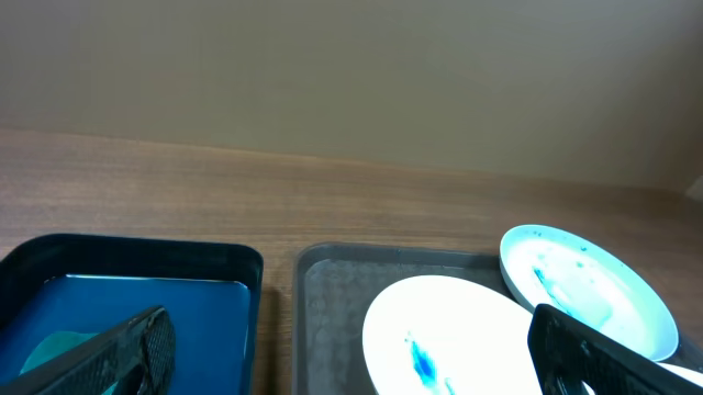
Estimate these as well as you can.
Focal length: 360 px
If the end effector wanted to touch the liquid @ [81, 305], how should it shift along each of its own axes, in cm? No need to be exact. You'd move 21 cm to the left, 12 cm down and 14 cm forward.
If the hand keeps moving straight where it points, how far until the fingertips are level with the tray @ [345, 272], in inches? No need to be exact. 9 in ahead.
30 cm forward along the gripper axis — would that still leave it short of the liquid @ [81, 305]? No
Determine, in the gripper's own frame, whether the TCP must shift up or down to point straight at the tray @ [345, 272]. For pointing at the tray @ [345, 272], the required vertical shift in the end effector's frame is down.
